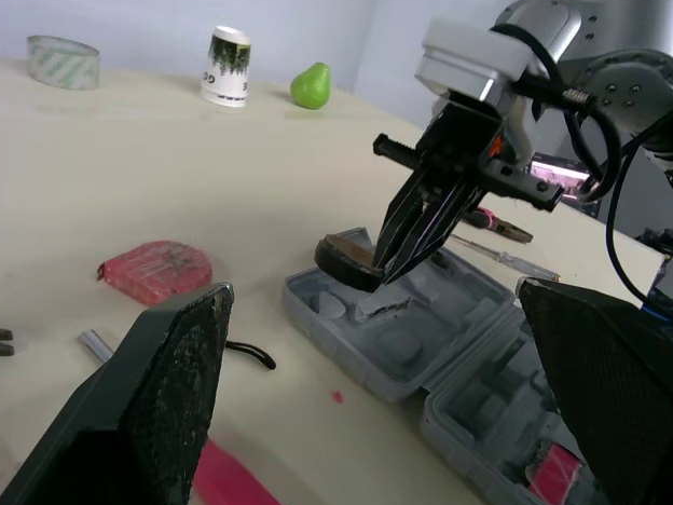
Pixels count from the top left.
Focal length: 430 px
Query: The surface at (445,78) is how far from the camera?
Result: about 18.3 centimeters
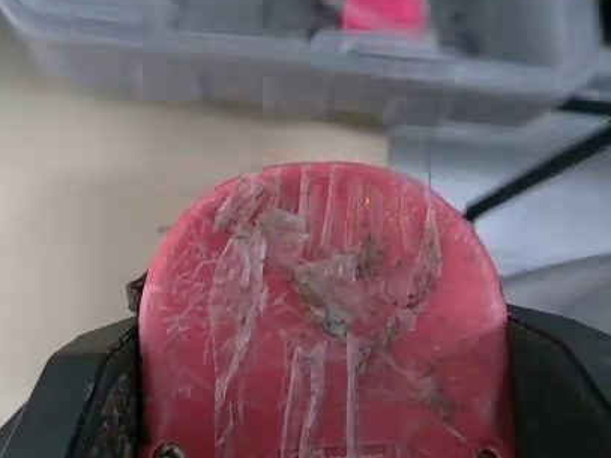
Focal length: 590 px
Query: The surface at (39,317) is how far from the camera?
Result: about 9.8 centimeters
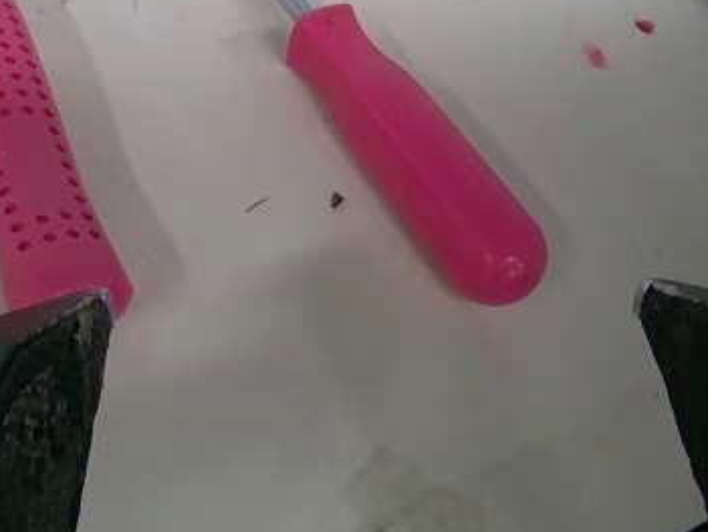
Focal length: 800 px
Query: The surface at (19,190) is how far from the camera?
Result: about 15.3 centimeters
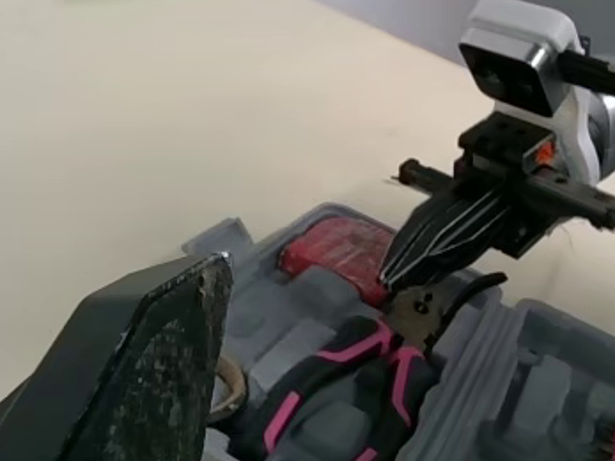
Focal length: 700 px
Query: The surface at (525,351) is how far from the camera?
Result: about 33.8 centimeters
